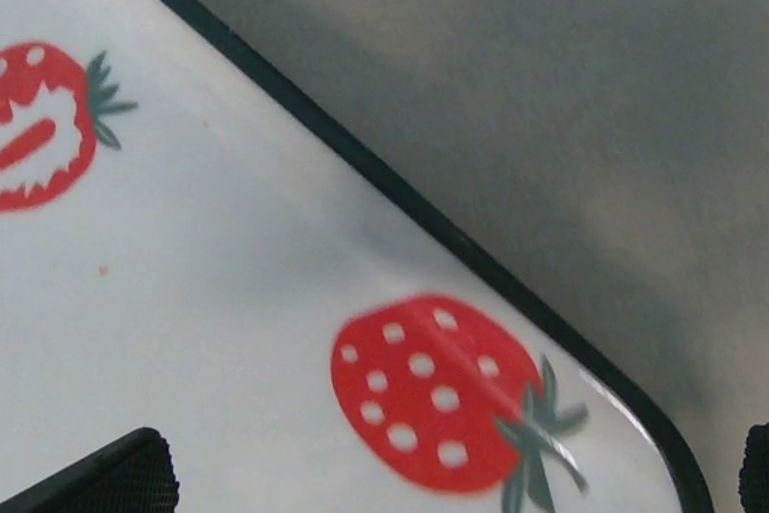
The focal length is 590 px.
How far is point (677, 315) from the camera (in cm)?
13.3
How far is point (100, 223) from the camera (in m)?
0.153
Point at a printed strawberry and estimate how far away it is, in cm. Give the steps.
Pixel: (438, 388)
Opposite edges: (346, 325), (543, 468)
Span in the image = √((543 − 346)² + (468 − 325)²) = 243 px
Real span ≈ 5.6 cm
Distance from the camera = focal length × real span ÷ span in the image = 590 × 5.6 ÷ 243 = 13.6 cm
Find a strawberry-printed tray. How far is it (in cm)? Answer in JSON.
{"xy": [402, 444], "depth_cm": 13.8}
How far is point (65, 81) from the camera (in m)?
0.159
